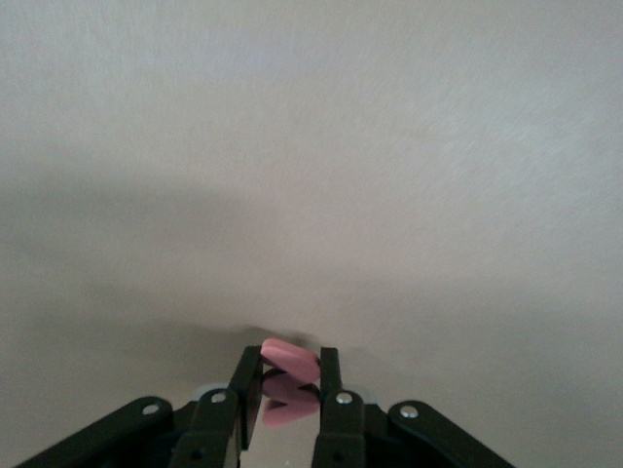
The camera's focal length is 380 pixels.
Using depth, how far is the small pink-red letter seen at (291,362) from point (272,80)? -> ~4.4 in.
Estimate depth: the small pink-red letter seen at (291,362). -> ~5.7 in.
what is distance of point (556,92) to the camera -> ~6.2 in.
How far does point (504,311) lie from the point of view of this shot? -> ~6.8 in.
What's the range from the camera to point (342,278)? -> ~6.5 in.
